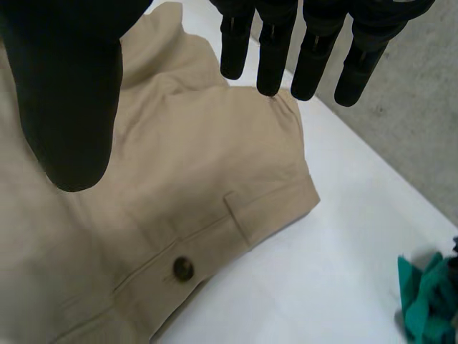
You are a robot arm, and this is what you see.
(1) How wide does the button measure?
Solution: About 18 millimeters.
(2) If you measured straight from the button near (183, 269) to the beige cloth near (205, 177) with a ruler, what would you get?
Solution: About 109 millimeters.
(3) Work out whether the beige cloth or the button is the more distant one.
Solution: The beige cloth.
